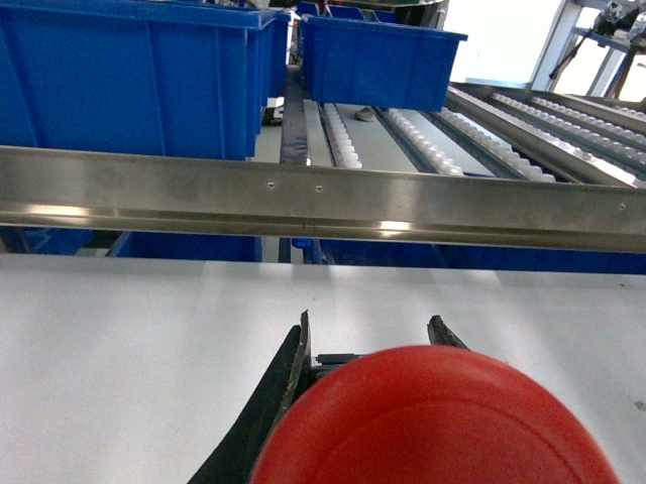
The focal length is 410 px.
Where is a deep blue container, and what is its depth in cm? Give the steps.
Location: (361, 63)
Edges: (304, 56), (449, 74)
Size in the image = √((449 - 304)² + (74 - 56)²) = 146 px
True size ≈ 32.9 cm
Depth = focal length × true size / size in the image = 410 × 32.9 / 146 = 92.4 cm
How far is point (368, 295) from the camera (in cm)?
56.8
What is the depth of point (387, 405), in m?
0.063
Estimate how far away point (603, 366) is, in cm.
52.1
